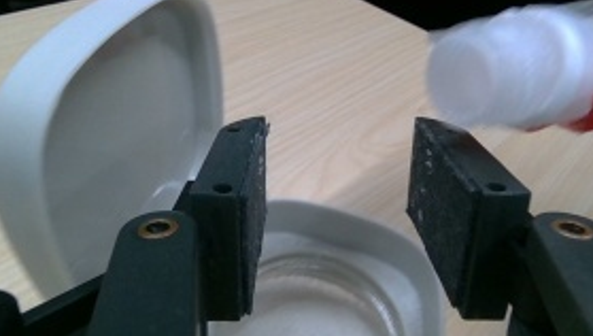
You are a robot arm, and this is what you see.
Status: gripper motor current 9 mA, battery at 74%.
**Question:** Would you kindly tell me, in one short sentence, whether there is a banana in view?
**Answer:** No, there is no banana in view.

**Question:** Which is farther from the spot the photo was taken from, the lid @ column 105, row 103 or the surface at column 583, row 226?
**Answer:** The lid @ column 105, row 103

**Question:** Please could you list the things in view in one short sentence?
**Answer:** I can see two black gripper fingers, a white container with its lid, and a blurry white object with a bit of red, all over a light wood-patterned surface.

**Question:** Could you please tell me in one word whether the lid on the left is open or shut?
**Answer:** Open

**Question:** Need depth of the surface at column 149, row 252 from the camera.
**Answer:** 6.9 centimetres

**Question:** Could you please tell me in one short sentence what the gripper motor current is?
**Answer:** The gripper motor current is 9 mA.

